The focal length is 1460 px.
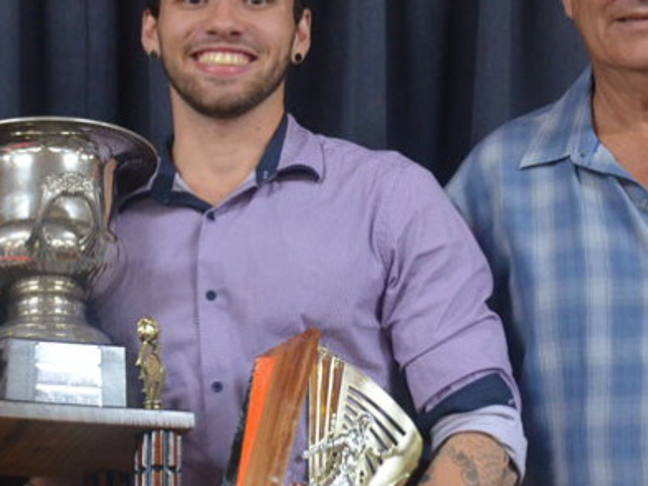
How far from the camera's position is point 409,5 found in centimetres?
242

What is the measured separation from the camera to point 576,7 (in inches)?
83.2

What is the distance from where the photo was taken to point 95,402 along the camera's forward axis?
57.9 inches

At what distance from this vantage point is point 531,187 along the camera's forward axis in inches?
80.4

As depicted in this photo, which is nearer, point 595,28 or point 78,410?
point 78,410

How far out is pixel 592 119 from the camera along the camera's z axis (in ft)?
6.88

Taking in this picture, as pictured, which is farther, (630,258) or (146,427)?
(630,258)

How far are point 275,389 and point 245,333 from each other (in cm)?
24

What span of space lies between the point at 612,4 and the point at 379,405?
2.31 feet

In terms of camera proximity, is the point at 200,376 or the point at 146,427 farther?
the point at 200,376

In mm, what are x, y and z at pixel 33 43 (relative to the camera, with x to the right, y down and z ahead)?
(-466, -320, 2312)

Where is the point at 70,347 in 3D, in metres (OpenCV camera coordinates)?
(-0.26, 0.11, 1.49)

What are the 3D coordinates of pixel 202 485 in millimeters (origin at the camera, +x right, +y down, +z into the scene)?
(-149, 297, 1778)

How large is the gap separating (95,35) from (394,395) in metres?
0.79

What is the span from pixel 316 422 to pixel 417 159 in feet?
2.78

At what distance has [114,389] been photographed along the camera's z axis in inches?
58.8

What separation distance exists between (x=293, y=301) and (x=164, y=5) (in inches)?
17.6

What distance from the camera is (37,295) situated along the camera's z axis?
1.54 m

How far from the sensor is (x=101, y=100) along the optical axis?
228 cm

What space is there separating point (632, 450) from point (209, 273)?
0.59m

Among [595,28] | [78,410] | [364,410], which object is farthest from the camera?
[595,28]

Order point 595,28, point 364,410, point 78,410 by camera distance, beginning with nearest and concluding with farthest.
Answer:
point 78,410 → point 364,410 → point 595,28

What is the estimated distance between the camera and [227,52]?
6.15ft
